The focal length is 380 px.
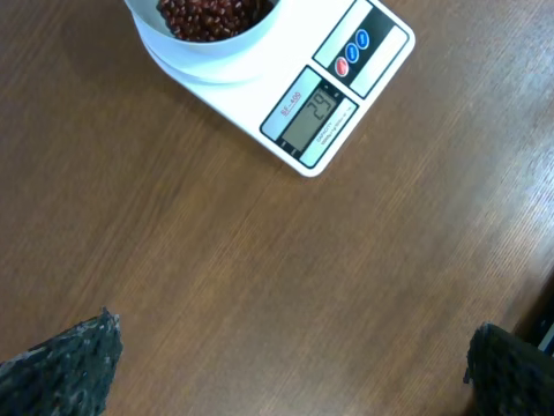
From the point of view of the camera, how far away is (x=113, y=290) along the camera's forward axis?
335 mm

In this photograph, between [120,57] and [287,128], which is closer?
[287,128]

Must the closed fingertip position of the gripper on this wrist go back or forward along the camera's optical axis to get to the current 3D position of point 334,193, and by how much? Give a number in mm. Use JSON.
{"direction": "forward", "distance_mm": 229}

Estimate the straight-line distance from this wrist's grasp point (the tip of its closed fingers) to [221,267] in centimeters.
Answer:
24.0

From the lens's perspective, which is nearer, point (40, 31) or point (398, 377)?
point (398, 377)

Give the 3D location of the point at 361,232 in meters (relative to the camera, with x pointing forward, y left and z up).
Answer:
(0.321, -0.074, -0.021)

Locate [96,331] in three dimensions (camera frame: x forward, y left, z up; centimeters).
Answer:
(8.8, 4.1, -2.8)

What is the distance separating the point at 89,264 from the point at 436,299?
30.4 cm

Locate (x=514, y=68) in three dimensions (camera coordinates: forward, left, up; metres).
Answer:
(0.317, -0.210, 0.123)

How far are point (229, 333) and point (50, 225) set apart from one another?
0.601ft

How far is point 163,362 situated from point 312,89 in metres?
0.265

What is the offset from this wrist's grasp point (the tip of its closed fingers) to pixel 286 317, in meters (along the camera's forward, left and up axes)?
(0.229, -0.004, -0.060)

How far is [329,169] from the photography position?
0.325m

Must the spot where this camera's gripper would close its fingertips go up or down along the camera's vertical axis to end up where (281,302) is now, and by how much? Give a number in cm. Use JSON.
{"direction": "down", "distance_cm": 4.7}

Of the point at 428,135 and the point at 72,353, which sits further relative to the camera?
the point at 428,135

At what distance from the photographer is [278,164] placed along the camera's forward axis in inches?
12.91

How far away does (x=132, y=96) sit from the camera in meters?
0.339

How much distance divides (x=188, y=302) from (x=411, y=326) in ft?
0.636

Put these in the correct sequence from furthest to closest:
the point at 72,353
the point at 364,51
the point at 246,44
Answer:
the point at 364,51 → the point at 246,44 → the point at 72,353

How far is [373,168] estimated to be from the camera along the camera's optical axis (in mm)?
322

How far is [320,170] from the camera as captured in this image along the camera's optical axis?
0.311 meters

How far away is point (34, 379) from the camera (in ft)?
0.226

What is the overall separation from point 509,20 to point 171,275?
1.228 feet

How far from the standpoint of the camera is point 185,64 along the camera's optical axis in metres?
0.292

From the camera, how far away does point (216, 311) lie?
1.076ft

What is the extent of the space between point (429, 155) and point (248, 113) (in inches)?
6.29

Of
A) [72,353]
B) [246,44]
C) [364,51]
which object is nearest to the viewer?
[72,353]
